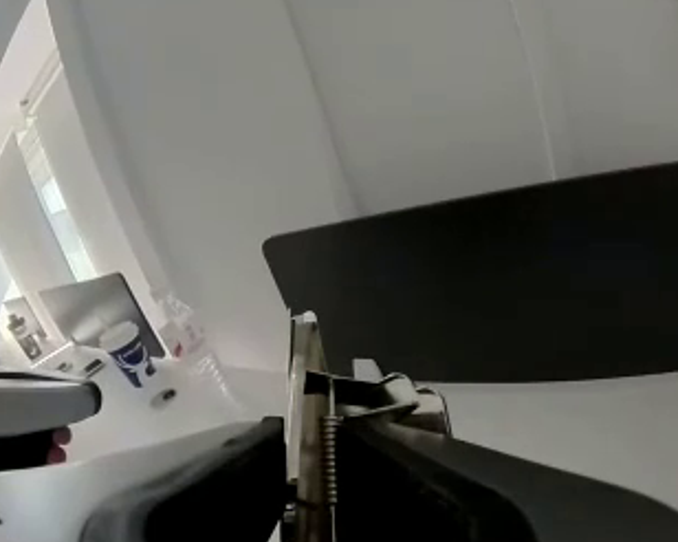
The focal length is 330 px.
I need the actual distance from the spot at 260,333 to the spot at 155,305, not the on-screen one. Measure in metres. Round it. 0.23 m
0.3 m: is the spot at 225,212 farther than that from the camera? Yep
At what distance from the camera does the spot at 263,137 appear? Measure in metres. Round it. 0.48 m
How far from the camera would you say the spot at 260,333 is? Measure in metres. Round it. 0.68 m
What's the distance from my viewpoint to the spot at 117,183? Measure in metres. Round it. 0.66 m
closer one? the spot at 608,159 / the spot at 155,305 The spot at 608,159
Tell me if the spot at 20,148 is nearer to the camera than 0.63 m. Nope
